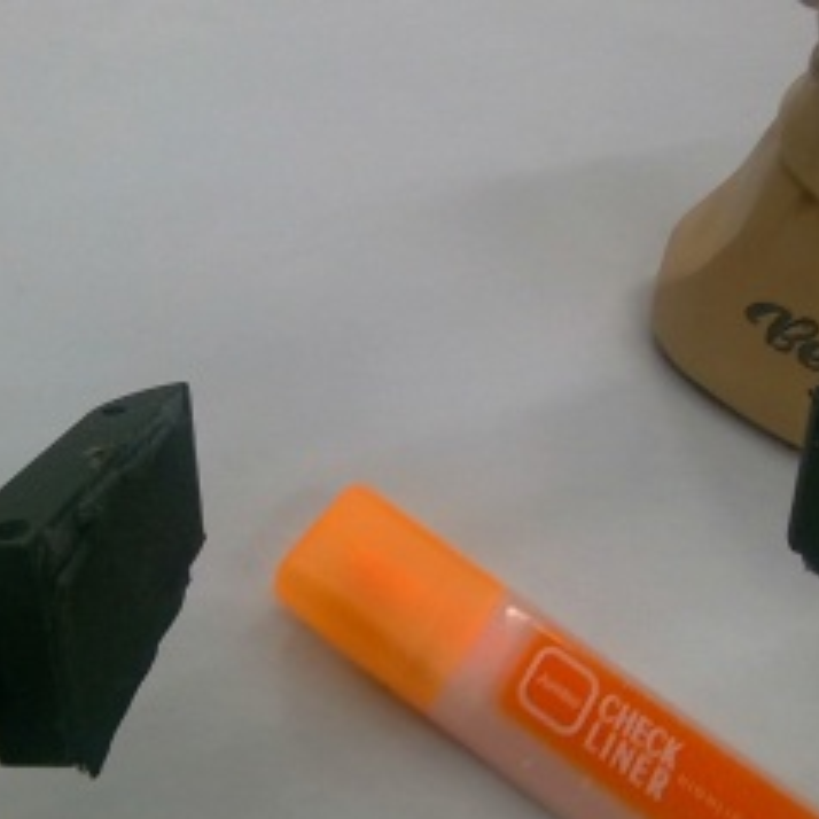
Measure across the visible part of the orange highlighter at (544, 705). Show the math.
Real size ≈ 2.5 cm
Opposite edges: (499, 768), (586, 648)
Apparent size = √((586 − 499)² + (768 − 648)²) = 148 px
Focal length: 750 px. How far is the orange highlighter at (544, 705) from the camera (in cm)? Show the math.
Depth = focal length × real size ÷ apparent size = 750 × 2.5 ÷ 148 = 12.7 cm
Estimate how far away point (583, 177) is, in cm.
23.6
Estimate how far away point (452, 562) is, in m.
0.14
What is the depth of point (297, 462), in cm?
16.5
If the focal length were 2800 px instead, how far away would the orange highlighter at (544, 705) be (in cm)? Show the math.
Depth = focal length × real size ÷ apparent size = 2800 × 2.5 ÷ 148 = 47.3 cm
